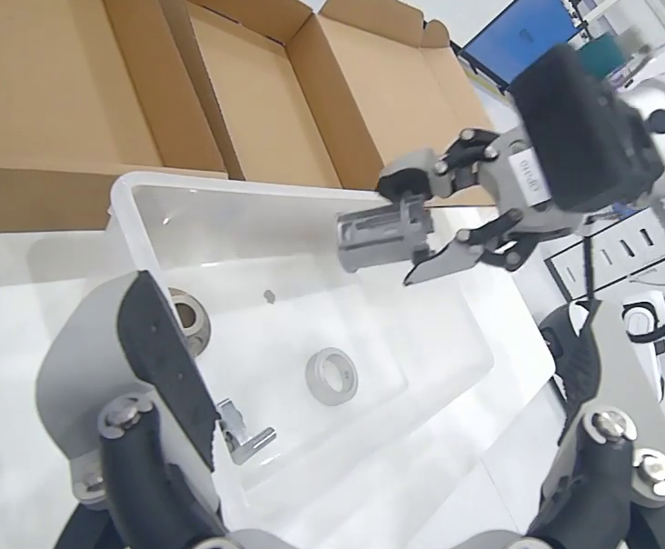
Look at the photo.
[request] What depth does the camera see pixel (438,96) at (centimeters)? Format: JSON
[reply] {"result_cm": 69.4}
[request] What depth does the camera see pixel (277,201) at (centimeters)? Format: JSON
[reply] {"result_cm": 33.4}
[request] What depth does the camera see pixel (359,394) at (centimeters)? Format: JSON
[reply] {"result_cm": 42.4}
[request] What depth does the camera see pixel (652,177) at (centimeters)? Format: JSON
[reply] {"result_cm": 23.1}
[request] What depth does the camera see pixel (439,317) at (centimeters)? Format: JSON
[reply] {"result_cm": 44.0}
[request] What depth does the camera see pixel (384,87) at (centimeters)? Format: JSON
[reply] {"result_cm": 60.9}
